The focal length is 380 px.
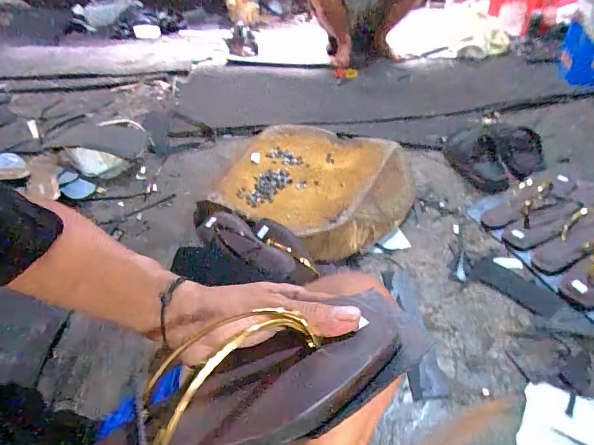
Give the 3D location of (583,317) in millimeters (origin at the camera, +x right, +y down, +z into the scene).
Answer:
(512, 169, 661)

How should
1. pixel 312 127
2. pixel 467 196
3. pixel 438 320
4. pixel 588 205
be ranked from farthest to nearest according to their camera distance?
1. pixel 312 127
2. pixel 467 196
3. pixel 588 205
4. pixel 438 320

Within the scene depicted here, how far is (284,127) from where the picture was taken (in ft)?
3.930

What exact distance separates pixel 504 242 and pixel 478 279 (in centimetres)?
13.4

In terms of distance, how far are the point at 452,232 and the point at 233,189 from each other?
20.91 inches

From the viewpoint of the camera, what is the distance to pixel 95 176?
1.139 m

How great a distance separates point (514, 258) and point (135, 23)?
249.3cm

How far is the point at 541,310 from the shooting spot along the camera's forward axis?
690mm

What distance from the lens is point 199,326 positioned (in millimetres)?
262

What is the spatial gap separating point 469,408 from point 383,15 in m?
1.881

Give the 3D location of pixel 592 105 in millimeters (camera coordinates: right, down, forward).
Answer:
(979, -386, 1237)

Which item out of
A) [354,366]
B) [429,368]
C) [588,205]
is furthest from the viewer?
[588,205]

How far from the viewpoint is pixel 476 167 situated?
41.45 inches

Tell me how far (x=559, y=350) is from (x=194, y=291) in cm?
63.8

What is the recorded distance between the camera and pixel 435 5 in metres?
2.223

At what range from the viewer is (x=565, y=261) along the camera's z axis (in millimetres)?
738

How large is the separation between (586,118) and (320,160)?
93.8cm

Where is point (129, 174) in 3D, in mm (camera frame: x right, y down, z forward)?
(-497, -142, 1155)

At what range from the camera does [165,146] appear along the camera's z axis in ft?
4.269

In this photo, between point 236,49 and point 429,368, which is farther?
point 236,49

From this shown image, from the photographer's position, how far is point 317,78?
159.6cm

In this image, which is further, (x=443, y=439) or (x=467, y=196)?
(x=467, y=196)

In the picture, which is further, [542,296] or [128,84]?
[128,84]
